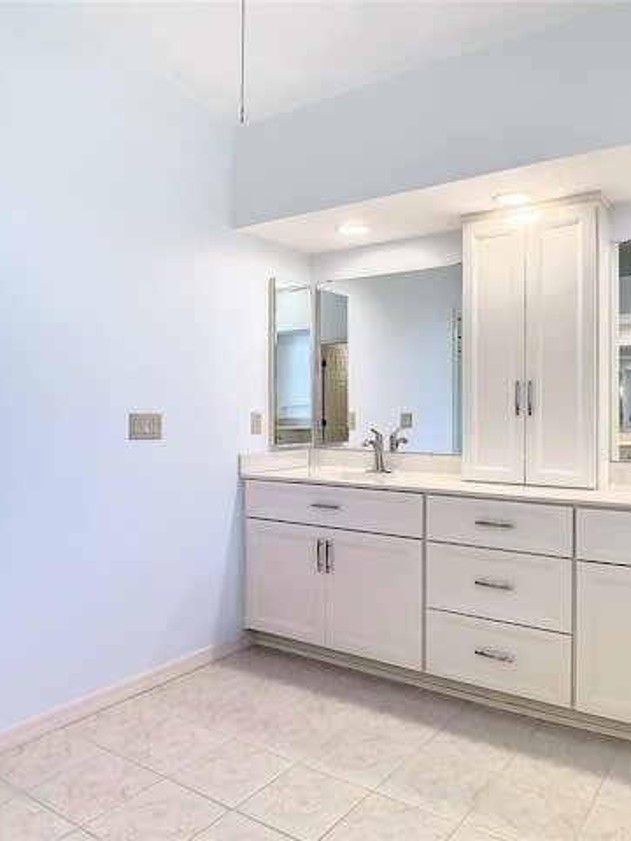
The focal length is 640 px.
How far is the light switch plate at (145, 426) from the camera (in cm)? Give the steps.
Edge pixels: (128, 426), (162, 426)
Actual span ≈ 14.1 cm
Apparent span = 162 - 128 = 34 px
Depth = focal length * actual span / apparent span = 640 * 14.1 / 34 = 265.4 cm
